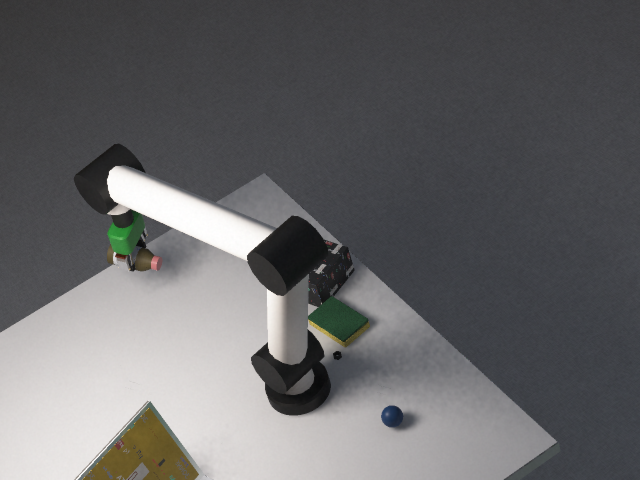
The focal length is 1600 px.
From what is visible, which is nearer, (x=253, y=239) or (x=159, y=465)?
(x=253, y=239)

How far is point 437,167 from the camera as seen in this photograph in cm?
473.5

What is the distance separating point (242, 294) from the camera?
3442mm

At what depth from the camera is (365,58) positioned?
5.186 metres

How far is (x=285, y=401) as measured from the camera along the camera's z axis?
315.1 cm

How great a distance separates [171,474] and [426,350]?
570 mm

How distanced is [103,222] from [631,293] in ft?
5.386

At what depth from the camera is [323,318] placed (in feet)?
10.841

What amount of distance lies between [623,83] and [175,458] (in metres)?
2.311

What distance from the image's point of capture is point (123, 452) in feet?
9.758

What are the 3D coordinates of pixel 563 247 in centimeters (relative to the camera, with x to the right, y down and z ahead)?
(66.8, 2.1, 438.9)

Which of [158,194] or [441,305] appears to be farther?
[441,305]

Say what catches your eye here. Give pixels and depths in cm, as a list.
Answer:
- ball (392,416): 306.1 cm

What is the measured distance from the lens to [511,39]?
200.37 inches

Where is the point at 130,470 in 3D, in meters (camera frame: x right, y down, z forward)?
(-0.354, 0.430, 2.985)

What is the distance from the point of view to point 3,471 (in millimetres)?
3231

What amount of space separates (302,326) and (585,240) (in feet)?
5.264

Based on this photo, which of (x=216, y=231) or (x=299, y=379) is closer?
(x=216, y=231)
